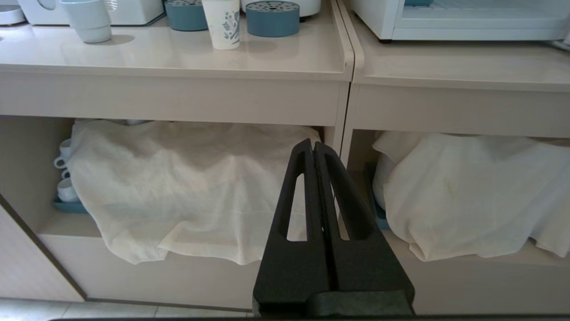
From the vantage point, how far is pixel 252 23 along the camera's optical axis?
639 mm

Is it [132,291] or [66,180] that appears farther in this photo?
[132,291]

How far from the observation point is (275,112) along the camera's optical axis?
21.19 inches

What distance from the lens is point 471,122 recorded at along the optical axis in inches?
20.42

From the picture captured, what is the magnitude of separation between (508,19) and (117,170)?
3.157 ft

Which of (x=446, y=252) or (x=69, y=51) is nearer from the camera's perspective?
(x=69, y=51)

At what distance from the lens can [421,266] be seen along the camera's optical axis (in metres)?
0.80

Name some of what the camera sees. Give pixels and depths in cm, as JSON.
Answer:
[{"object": "cup", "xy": [221, 21], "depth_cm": 53.5}]

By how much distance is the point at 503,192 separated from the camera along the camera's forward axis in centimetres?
71.2

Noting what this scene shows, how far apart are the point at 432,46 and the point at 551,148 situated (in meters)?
0.36

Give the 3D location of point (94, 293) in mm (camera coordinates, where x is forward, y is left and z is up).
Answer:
(1038, 665, -463)

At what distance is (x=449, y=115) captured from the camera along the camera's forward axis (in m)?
0.51

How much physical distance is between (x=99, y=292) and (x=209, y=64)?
3.144 feet

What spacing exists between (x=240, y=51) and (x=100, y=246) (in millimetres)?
692

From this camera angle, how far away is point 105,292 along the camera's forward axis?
3.370ft

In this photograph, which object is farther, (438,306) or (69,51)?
(438,306)

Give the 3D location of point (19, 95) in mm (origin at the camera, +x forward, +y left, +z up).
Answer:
(553, 488, 120)

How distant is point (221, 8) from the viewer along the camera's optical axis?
1.709 feet
